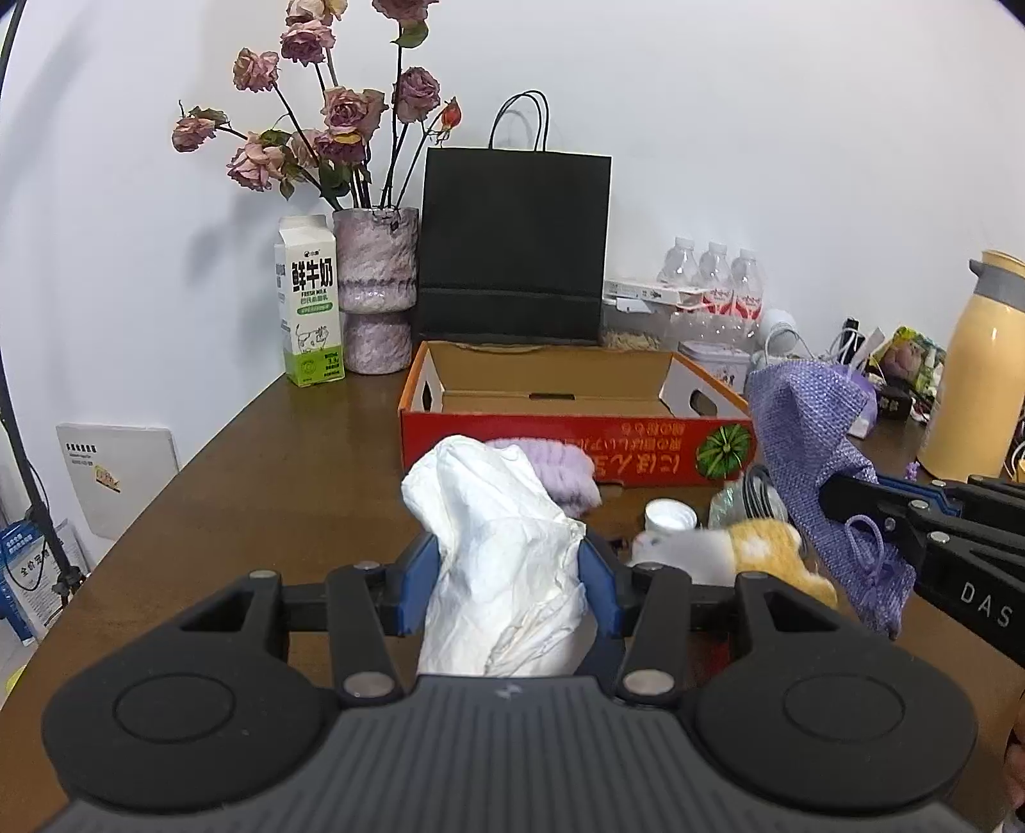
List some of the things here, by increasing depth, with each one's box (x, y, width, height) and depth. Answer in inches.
- plush toy: [630, 519, 208, 90], 9.8 in
- purple plush toy: [486, 438, 116, 80], 14.2 in
- red cardboard box: [399, 342, 357, 144], 15.2 in
- dried pink rose: [233, 48, 46, 44], 16.2 in
- dried pink rose: [172, 116, 44, 37], 17.1 in
- dried pink rose: [322, 87, 64, 55], 17.2 in
- dried pink rose: [227, 133, 58, 59], 17.3 in
- dried pink rose: [394, 67, 47, 57], 17.9 in
- dried pink rose: [313, 132, 53, 33], 18.5 in
- dried pink rose: [288, 129, 32, 40], 21.8 in
- milk carton: [275, 215, 69, 172], 22.0 in
- marbled flower vase: [334, 208, 84, 166], 23.3 in
- clear plastic bottle: [731, 249, 33, 72], 28.1 in
- clear plastic bottle: [657, 237, 43, 51], 28.2 in
- clear plastic bottle: [700, 242, 34, 73], 28.5 in

